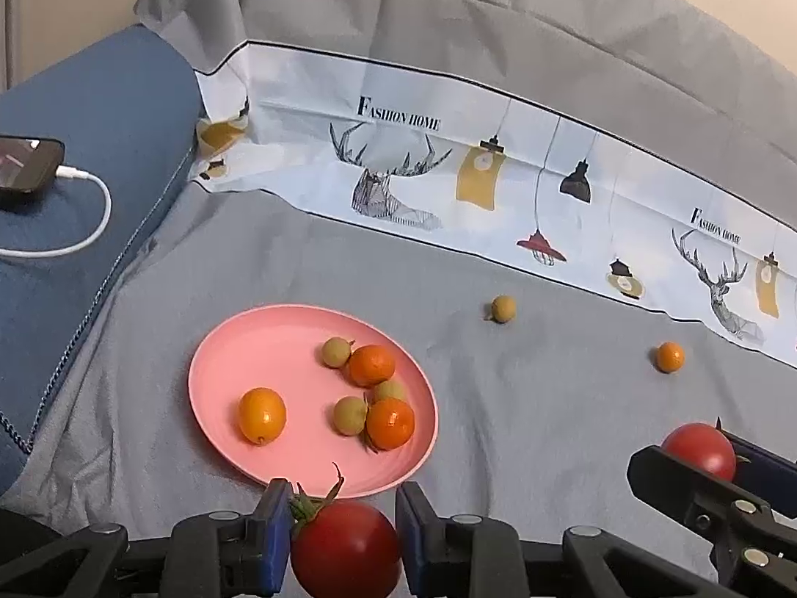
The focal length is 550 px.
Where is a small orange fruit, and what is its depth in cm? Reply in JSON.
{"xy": [261, 408], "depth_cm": 38.1}
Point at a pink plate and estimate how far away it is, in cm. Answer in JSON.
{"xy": [270, 345], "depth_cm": 46.3}
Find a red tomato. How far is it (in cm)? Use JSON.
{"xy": [701, 445], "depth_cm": 15.5}
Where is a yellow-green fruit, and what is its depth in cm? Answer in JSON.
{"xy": [351, 408], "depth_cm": 41.2}
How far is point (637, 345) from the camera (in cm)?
61.8
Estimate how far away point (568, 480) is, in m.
0.439
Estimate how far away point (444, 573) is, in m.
0.098
